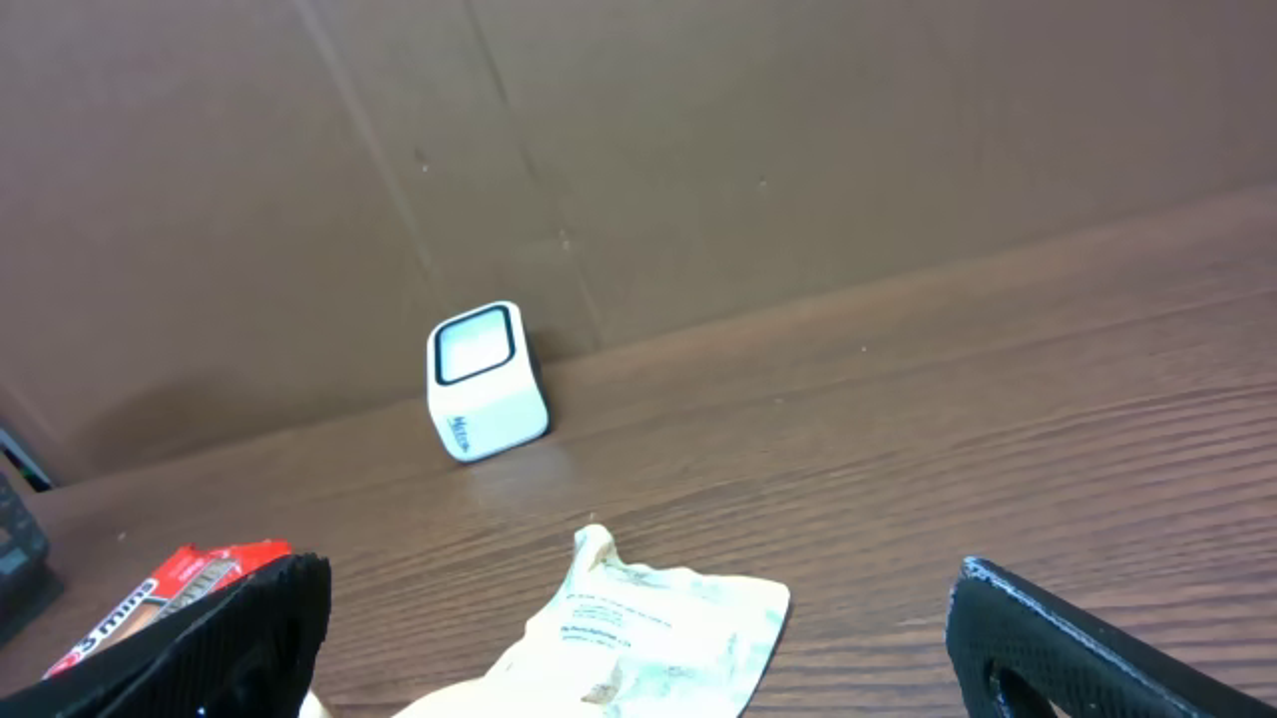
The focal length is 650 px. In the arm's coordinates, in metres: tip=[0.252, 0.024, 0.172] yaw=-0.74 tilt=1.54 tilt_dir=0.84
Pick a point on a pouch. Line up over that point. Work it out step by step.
Pouch: at (639, 629)
Going straight down, the gripper lands: below the picture
Gap right in the picture ≈ -0.051 m
Gap up in the picture ≈ 0.138 m
Picture right, in the arm's axes = (cos(yaw), sin(yaw)) = (cos(-0.74), sin(-0.74)) = (0.738, -0.674)
Picture up, in the arm's axes = (-sin(yaw), cos(yaw)) = (0.674, 0.738)
Move = gap right · picture right + gap up · picture up = -0.051 · (0.738, -0.674) + 0.138 · (0.674, 0.738) = (0.055, 0.136) m
Target = tip + move = (0.252, 0.024) + (0.055, 0.136) = (0.307, 0.160) m
Length of the move = √(0.055² + 0.136²) = 0.147 m
Already lined up (within 0.02 m)? 0.147 ≥ 0.02, so no
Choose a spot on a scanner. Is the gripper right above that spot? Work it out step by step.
Scanner: at (485, 379)
Going straight down, the gripper lands: below the picture
Gap right in the picture ≈ -0.171 m
Gap up in the picture ≈ 0.390 m
Picture right, in the arm's axes = (cos(yaw), sin(yaw)) = (cos(-0.74), sin(-0.74)) = (0.738, -0.674)
Picture up, in the arm's axes = (-sin(yaw), cos(yaw)) = (0.674, 0.738)
Move = gap right · picture right + gap up · picture up = -0.171 · (0.738, -0.674) + 0.390 · (0.674, 0.738) = (0.137, 0.403) m
Target = tip + move = (0.252, 0.024) + (0.137, 0.403) = (0.389, 0.427) m
Length of the move = √(0.137² + 0.403²) = 0.426 m
Lined up (within 0.02 m)? 0.426 ≥ 0.02, so no
